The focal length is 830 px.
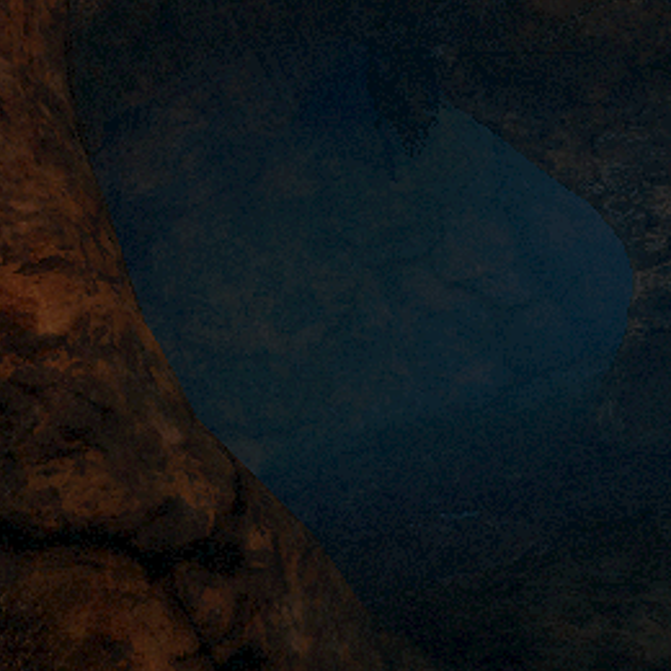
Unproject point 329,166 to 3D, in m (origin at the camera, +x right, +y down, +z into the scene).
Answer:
(-0.14, -2.65, 12.90)

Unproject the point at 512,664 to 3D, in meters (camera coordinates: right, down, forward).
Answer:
(0.69, 1.37, 3.92)

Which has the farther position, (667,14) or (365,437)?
(365,437)

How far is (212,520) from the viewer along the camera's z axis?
2939 mm

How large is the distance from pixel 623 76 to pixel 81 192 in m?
5.59

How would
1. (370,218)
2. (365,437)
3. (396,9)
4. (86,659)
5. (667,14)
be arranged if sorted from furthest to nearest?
1. (370,218)
2. (365,437)
3. (396,9)
4. (667,14)
5. (86,659)

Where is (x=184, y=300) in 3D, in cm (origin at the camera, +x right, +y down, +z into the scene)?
(-224, -52, 1198)

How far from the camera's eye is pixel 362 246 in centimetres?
1326

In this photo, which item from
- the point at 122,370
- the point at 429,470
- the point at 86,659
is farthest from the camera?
the point at 429,470

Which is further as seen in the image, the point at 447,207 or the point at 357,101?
the point at 447,207

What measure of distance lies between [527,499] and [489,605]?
291 cm

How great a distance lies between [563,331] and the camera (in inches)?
545

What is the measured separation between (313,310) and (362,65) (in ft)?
12.2

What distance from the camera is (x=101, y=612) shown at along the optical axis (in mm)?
2588

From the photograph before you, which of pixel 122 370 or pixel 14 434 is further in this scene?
pixel 122 370

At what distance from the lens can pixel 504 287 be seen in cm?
1400

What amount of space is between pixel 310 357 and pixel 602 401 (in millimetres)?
5214

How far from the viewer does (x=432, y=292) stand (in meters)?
13.6

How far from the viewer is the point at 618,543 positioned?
4979mm

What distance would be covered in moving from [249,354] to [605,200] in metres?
5.97

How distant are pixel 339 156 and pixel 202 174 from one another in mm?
2583

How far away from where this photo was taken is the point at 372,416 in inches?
479

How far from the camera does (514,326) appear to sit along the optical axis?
13.8 meters
